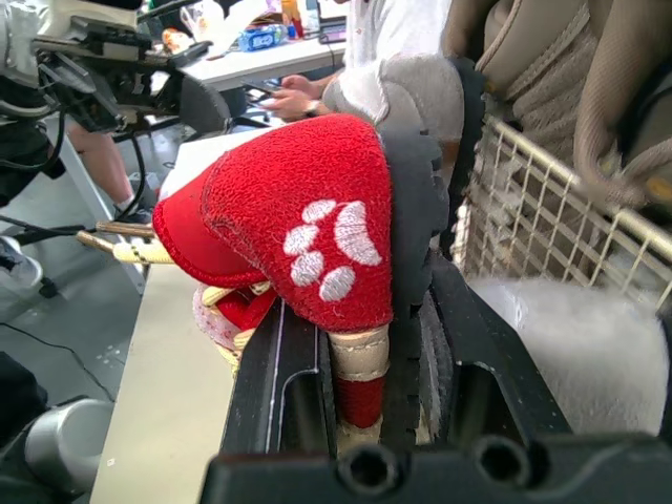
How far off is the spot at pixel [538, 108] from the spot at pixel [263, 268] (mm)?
about 163 millimeters

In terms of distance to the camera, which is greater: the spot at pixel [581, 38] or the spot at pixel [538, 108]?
the spot at pixel [538, 108]

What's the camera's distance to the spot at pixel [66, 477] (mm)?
about 390 millimeters

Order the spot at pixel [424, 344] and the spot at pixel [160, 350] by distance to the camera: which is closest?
the spot at pixel [424, 344]

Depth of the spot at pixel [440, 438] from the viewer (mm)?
about 70 millimeters

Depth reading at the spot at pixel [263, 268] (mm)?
about 69 millimeters

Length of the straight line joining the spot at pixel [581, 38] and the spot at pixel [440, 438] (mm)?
about 158 millimeters

